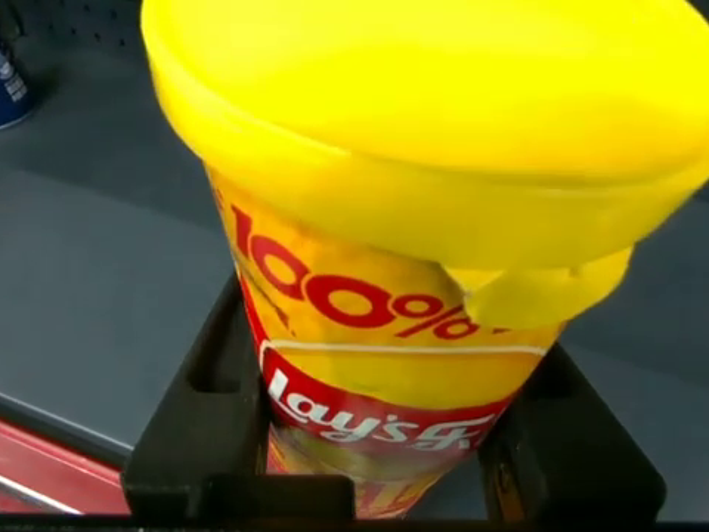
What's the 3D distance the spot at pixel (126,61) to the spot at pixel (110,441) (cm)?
Approximately 33.2 cm.

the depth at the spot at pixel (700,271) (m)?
Roughly 0.325 m from the viewpoint.

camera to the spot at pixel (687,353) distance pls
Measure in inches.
11.2 in.

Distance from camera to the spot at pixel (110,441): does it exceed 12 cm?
yes

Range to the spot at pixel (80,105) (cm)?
It's roughly 36.2 cm from the lens.

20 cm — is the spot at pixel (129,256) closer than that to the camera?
no

